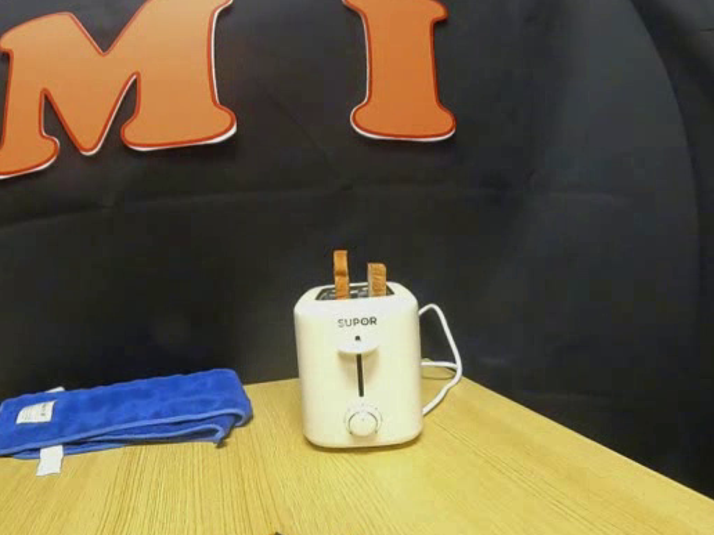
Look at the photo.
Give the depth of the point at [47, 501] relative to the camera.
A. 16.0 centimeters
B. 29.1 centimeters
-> B.
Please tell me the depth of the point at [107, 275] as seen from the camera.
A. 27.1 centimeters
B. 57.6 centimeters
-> B.
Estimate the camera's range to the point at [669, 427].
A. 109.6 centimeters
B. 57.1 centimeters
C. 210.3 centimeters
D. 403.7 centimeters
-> B.
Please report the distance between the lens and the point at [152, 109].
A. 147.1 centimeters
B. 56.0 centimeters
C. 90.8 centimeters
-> B.
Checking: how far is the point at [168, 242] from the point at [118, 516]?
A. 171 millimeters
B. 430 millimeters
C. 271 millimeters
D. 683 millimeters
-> B.
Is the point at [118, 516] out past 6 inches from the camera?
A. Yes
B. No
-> A.
